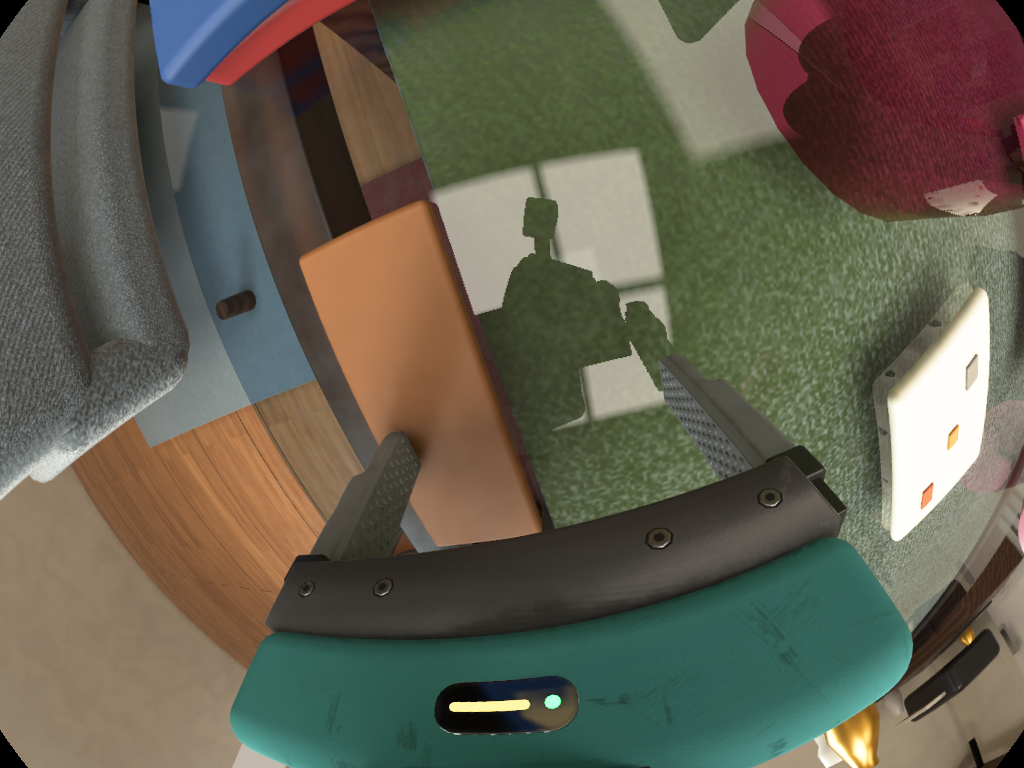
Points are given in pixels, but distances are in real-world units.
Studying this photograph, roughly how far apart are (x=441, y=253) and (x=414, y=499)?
115 millimetres

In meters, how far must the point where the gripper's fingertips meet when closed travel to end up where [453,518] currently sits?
0.07

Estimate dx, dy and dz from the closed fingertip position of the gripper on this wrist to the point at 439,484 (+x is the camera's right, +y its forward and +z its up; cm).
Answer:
(-4.2, 1.5, -3.3)

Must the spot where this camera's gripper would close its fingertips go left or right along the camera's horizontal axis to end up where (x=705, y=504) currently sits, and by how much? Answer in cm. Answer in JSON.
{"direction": "right", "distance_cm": 2.4}

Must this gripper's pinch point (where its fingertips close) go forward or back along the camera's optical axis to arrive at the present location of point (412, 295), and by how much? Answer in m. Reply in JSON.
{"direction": "back", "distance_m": 0.020}

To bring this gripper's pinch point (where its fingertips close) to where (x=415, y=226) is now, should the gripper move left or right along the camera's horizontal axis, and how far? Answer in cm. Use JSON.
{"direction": "left", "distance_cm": 4.3}

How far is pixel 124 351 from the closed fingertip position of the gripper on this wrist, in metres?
0.90

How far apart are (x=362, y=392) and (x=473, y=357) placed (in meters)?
0.05

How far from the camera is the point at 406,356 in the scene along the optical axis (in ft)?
0.47

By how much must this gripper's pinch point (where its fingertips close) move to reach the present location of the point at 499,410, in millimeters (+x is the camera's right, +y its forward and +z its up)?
(-14, 0, 3)

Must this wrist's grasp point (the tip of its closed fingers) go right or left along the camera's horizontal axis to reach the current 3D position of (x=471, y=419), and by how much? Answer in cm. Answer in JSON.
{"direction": "left", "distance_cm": 2.5}

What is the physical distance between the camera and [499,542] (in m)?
0.06

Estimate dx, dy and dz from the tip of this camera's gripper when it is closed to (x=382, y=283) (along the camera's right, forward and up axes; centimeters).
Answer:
(-5.7, -2.1, 5.1)

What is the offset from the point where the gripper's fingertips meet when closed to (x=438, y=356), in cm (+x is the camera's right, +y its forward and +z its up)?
(-3.7, -1.1, 2.4)

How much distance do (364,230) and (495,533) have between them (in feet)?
0.49

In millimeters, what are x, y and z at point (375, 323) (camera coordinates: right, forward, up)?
(-53, 137, 24)

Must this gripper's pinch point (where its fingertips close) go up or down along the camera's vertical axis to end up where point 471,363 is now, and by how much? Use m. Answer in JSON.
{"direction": "up", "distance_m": 0.021}

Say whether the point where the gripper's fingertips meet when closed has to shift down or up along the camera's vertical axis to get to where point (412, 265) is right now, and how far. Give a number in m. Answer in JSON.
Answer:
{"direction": "up", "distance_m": 0.056}

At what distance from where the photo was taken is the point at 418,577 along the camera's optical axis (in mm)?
61

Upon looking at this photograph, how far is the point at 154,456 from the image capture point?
52.90 inches
